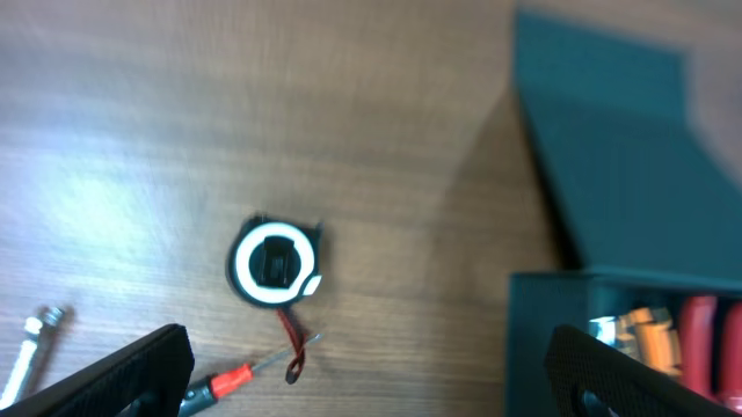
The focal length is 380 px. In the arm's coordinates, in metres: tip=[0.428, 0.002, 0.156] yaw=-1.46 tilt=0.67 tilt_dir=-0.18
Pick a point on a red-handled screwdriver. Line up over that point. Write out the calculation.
Red-handled screwdriver: at (212, 387)
Spot straight below the gripper: (313, 301)
Error right in the picture ≈ -0.059 m
Error up in the picture ≈ -0.050 m
Picture right, in the arm's axes = (cos(yaw), sin(yaw)) = (cos(-1.46), sin(-1.46)) = (0.111, -0.994)
Picture up, in the arm's axes = (-sin(yaw), cos(yaw)) = (0.994, 0.111)
Move = error right × picture right + error up × picture up = -0.059 × (0.111, -0.994) + (-0.050) × (0.994, 0.111) = (-0.056, 0.053) m
Target = tip + move = (0.428, 0.002) + (-0.056, 0.053) = (0.372, 0.055) m
Distance to move = √((-0.056)² + 0.053²) = 0.077 m
Lined up before the move (within 0.02 m)? 0.077 ≥ 0.02, so no
